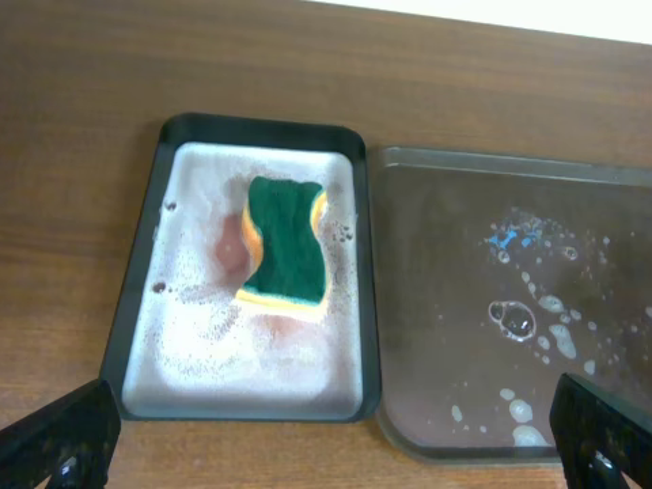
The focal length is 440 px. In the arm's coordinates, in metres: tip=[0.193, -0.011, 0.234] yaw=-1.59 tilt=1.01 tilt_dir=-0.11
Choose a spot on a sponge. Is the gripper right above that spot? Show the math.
Sponge: at (284, 287)
Going straight down, the gripper lands at: (284, 478)
Error right in the image: about -0.010 m
Error up in the image: about 0.129 m
Image right, in the arm's axes = (cos(yaw), sin(yaw)) = (cos(-1.59), sin(-1.59)) = (-0.019, -1.000)
Image up, in the arm's axes = (-sin(yaw), cos(yaw)) = (1.000, -0.019)
Move = error right * image right + error up * image up = -0.010 * (-0.019, -1.000) + 0.129 * (1.000, -0.019) = (0.129, 0.008) m
Target = tip + move = (0.193, -0.011) + (0.129, 0.008) = (0.322, -0.003) m
Distance to move = sqrt(0.129^2 + 0.008^2) = 0.129 m
Lined up (within 0.02 m)? 0.129 >= 0.02, so no
